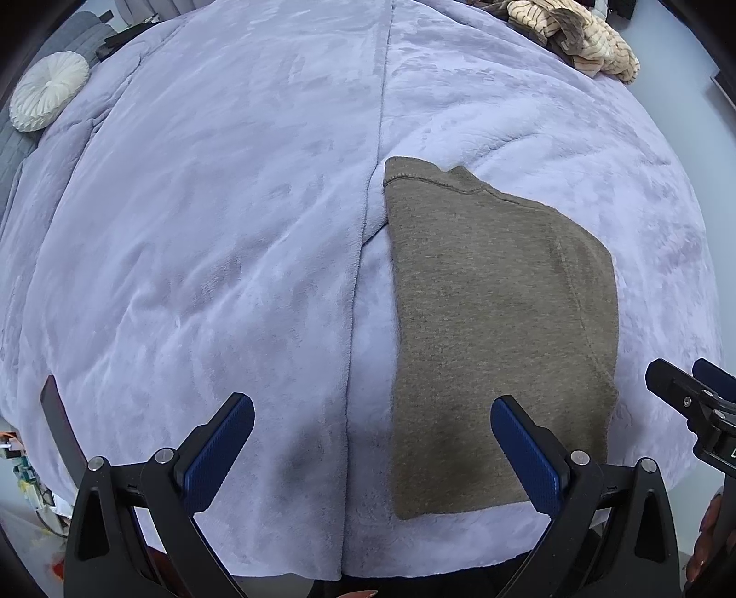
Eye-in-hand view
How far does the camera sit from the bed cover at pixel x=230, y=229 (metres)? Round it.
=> 0.27
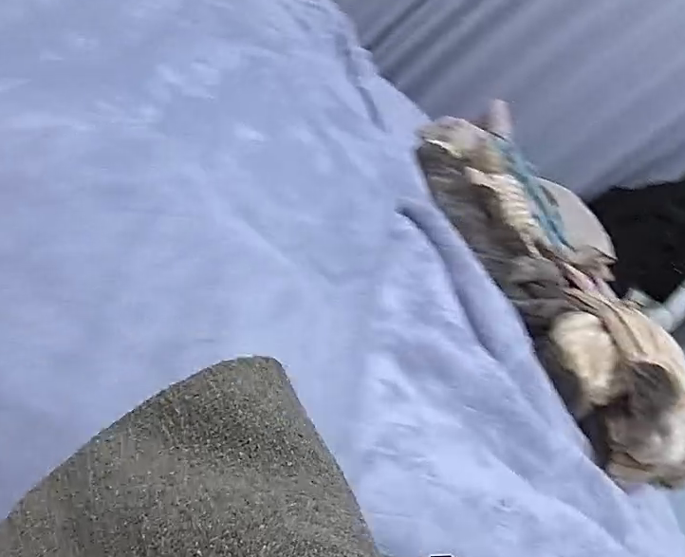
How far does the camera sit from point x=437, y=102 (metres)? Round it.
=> 1.71
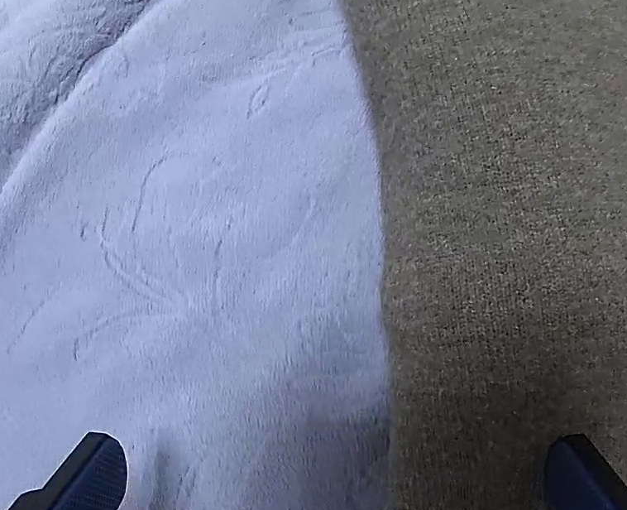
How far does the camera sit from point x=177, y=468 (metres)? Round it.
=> 0.14
